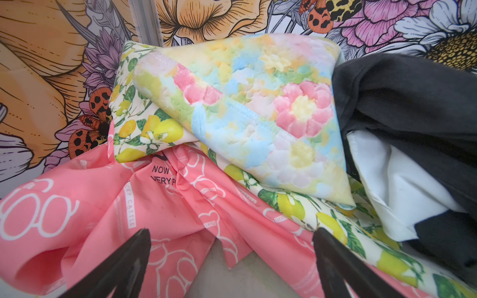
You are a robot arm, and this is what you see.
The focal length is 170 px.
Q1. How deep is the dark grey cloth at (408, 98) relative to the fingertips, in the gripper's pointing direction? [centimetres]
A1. 5.8 centimetres

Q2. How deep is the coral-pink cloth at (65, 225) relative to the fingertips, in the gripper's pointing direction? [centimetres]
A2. 2.0 centimetres

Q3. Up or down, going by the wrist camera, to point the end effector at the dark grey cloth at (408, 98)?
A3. Up

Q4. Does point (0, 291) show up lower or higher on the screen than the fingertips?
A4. Lower

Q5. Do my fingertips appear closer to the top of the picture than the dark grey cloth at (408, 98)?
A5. No

